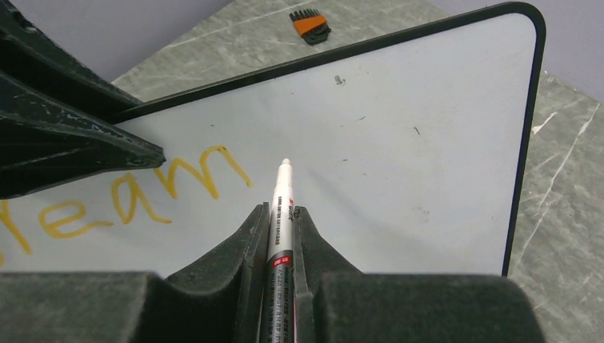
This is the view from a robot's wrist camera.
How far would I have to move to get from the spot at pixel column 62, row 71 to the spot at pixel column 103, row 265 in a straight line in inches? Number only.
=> 5.0
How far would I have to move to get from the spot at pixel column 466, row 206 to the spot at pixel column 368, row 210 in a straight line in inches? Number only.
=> 3.0
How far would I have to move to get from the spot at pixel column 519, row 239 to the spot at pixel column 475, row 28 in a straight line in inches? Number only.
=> 12.0
